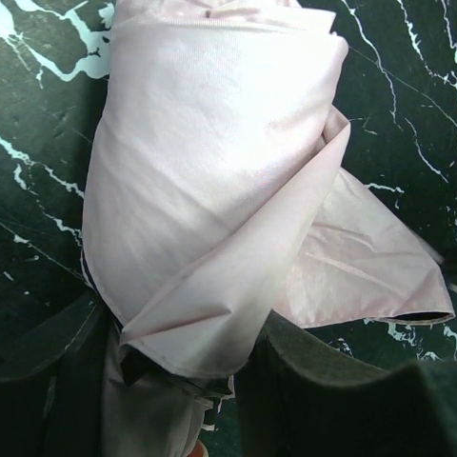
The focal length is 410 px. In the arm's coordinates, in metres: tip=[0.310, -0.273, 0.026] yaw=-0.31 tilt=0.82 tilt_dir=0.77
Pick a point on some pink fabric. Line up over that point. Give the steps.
Pink fabric: pixel (235, 230)
Spot straight below the gripper: (159, 273)
Error right in the picture: about -0.005 m, ignoring height (the point only appears right of the landing spot because of the viewpoint)
Error up in the picture: about 0.027 m
Picture right, in the arm's axes = (cos(yaw), sin(yaw)) = (cos(-0.31), sin(-0.31)) = (0.952, -0.305)
Picture up, in the arm's axes = (-sin(yaw), cos(yaw)) = (0.305, 0.952)
Move = error right * picture right + error up * picture up = -0.005 * (0.952, -0.305) + 0.027 * (0.305, 0.952) = (0.003, 0.027) m
Goal = tip + move = (0.310, -0.273) + (0.003, 0.027) = (0.313, -0.246) m
Length of the move = sqrt(0.003^2 + 0.027^2) = 0.027 m
Lined up before the move (within 0.02 m)? 0.027 >= 0.02, so no
